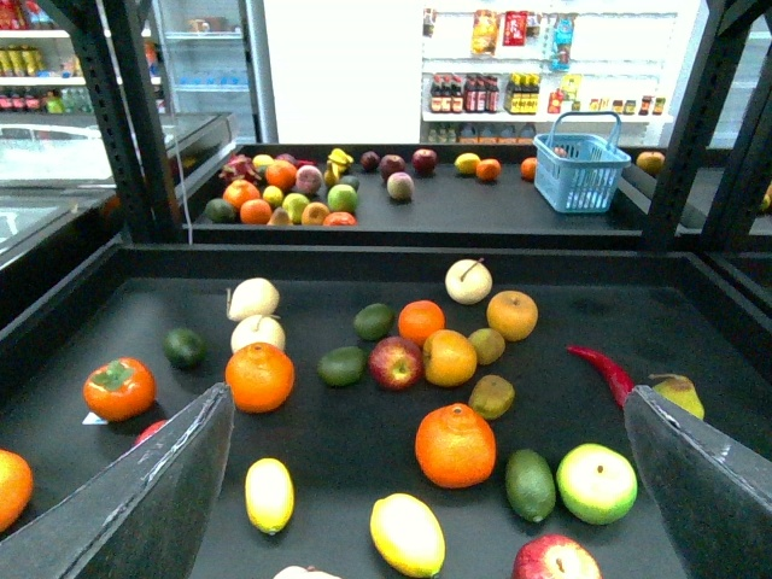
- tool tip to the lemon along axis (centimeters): 22.6
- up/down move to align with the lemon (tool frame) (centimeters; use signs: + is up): -38.7
